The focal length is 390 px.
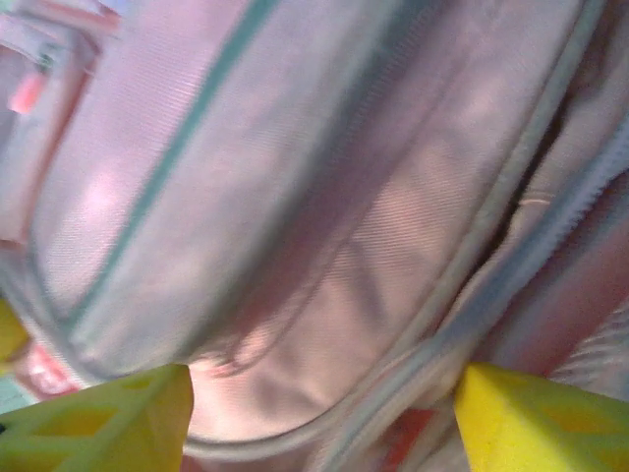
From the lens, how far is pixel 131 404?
7.0cm

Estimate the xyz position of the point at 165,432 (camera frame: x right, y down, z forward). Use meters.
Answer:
(-0.031, 0.040, 0.079)

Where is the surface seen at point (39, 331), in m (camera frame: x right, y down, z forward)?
(-0.107, 0.036, 0.148)

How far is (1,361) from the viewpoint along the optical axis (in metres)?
0.179

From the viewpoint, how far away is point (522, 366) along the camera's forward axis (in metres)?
0.097

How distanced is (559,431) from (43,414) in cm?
8.7

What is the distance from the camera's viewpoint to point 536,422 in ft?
0.204

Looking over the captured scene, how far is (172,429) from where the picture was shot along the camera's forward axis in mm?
83

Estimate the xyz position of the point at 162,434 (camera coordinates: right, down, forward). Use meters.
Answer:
(-0.031, 0.040, 0.078)

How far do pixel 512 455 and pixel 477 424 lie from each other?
14 mm

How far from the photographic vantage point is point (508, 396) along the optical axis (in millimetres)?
71

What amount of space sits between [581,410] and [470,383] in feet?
0.068

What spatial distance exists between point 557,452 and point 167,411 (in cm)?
7.1

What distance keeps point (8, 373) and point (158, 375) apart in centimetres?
15.5

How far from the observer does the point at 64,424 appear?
7.0 centimetres

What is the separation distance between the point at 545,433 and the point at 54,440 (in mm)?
77

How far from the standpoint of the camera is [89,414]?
0.071 m

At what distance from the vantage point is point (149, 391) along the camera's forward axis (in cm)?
7.5
